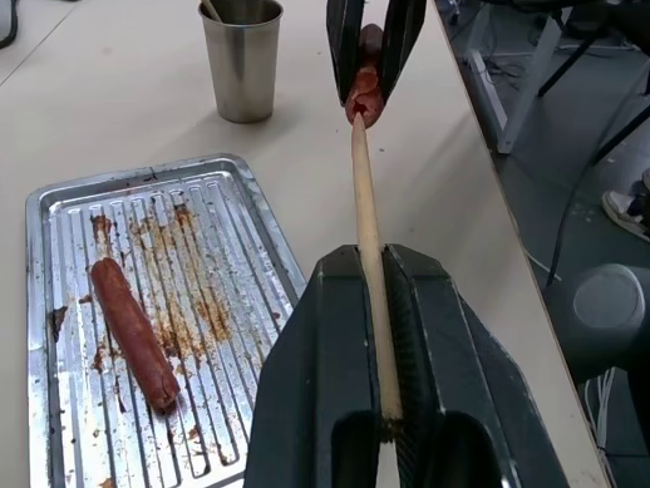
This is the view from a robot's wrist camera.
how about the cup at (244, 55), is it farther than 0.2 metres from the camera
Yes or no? yes
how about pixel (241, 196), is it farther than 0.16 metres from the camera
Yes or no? yes
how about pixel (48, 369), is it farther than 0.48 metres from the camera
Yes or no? no
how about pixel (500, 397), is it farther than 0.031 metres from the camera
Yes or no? yes
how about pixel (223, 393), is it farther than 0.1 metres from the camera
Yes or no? yes
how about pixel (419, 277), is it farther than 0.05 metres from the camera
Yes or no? yes
